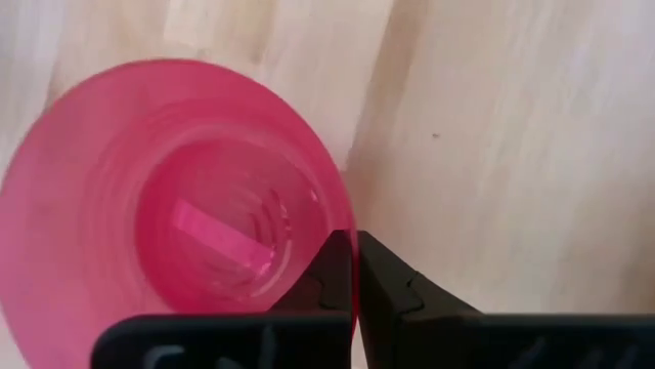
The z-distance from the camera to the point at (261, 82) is 13.6 centimetres.
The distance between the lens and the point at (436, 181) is 13.1 centimetres.
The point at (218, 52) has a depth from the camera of 13.7 centimetres.
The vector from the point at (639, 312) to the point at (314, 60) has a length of 16.1 centimetres.
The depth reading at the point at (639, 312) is 12.8 centimetres.
